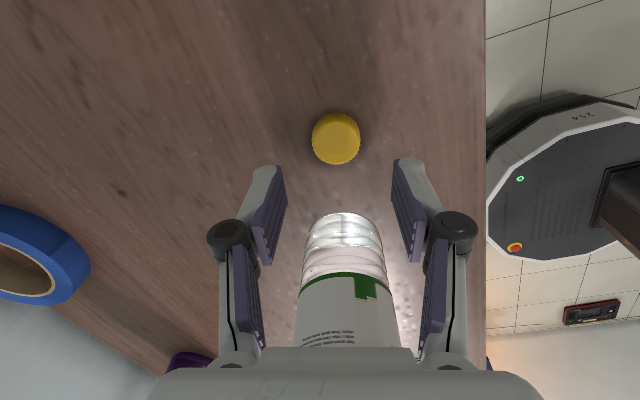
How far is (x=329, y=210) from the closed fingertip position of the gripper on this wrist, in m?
0.095

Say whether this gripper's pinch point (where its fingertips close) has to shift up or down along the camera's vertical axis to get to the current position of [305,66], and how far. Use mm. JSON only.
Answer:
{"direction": "up", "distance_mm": 76}

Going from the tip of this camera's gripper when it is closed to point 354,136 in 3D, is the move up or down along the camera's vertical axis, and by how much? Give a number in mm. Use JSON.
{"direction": "up", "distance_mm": 38}

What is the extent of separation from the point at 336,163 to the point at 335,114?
3.1 centimetres

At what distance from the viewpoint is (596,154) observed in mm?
798

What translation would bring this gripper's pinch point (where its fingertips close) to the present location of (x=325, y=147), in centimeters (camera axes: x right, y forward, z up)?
(-0.5, 4.7, 3.2)

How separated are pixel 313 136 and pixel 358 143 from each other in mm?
29

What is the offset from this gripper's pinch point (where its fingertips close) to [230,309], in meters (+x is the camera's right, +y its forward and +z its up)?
(-0.033, -0.057, -0.032)

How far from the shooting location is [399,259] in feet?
0.859

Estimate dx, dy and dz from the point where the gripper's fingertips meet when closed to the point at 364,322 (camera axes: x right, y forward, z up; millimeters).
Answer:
(15, 17, -67)

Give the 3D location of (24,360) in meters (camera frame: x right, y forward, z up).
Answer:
(-0.320, 0.310, -0.174)

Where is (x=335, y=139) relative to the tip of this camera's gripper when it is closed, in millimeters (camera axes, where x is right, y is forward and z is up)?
(1, 43, 36)

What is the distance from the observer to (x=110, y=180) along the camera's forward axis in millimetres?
222

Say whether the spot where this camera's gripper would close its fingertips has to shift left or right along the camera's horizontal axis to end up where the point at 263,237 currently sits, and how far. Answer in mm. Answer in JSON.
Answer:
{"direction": "left", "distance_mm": 30}

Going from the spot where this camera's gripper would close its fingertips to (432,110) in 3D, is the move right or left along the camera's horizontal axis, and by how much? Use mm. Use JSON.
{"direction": "right", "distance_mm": 62}

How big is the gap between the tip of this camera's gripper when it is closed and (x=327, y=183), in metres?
0.079

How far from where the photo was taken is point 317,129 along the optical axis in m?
0.177

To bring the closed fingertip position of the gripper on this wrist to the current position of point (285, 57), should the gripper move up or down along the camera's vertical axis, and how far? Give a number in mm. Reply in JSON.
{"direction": "up", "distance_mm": 80}

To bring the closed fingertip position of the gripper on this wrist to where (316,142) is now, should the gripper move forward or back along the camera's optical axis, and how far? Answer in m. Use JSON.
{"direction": "forward", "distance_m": 0.045}

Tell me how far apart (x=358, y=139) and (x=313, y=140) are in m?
0.028
